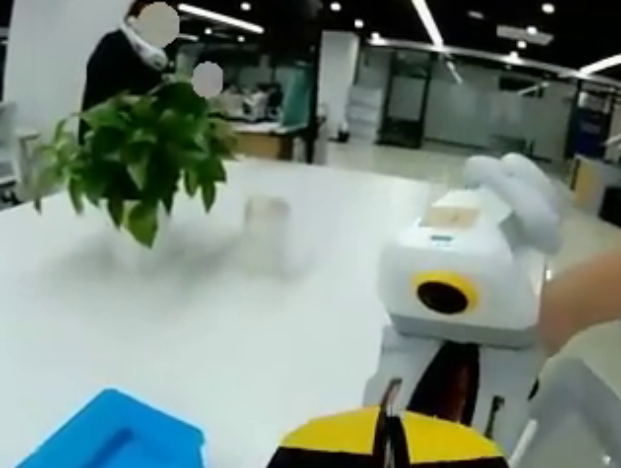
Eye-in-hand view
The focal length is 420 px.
**Question:** the camera and the spot at (48, 156) more than 1.5 feet apart?
**Answer:** Yes

**Question:** Tell me how far it is between the spot at (612, 89) and the spot at (495, 52). Round it. Don't use digits.
**Answer:** Six feet

**Question:** Does the gap between the lens and the spot at (318, 293) exceed 1 foot?
**Answer:** Yes

**Question:** depth from camera for the spot at (495, 52)
Round it. Don't use digits.
**Answer:** Fifteen feet

